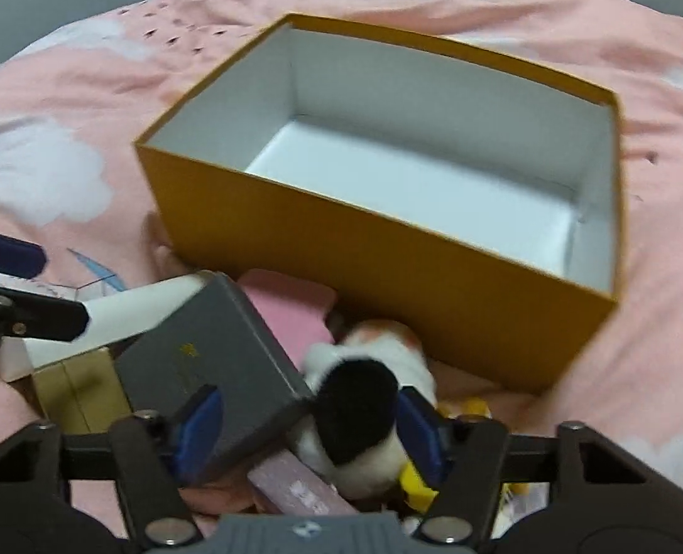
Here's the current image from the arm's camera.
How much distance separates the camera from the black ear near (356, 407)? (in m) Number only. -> 0.20
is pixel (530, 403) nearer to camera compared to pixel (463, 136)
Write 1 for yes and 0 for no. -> 1
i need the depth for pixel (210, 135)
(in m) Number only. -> 0.35
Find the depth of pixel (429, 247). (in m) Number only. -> 0.23
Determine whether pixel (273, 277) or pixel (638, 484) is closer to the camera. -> pixel (638, 484)
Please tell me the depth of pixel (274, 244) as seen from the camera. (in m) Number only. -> 0.29
